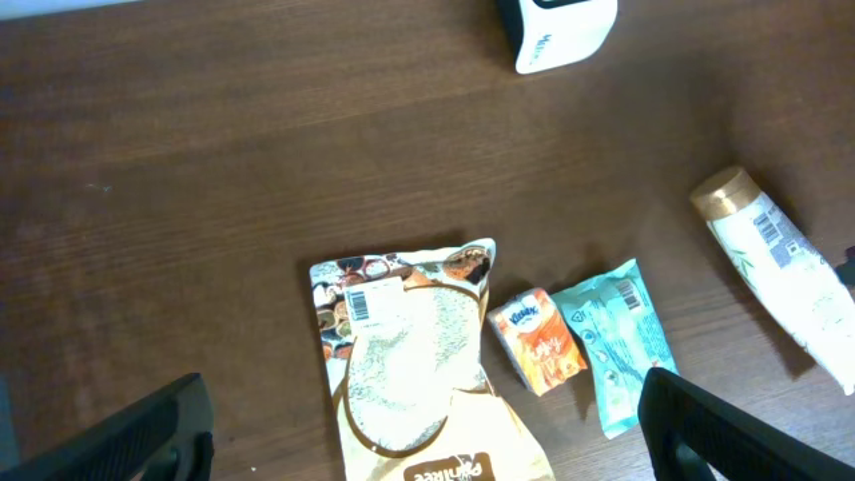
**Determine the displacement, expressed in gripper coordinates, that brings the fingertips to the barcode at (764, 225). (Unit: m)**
0.299 meters right, then 0.083 meters down, then 0.279 meters forward

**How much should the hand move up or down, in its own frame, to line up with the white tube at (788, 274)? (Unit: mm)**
118 millimeters down

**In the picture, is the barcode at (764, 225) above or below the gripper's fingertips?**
Above

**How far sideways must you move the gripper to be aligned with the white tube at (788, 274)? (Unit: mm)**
315 millimeters right

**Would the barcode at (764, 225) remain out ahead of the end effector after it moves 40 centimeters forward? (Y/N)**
N

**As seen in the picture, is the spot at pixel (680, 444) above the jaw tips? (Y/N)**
N

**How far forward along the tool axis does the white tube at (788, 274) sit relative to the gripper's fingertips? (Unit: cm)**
Approx. 25.3 centimeters

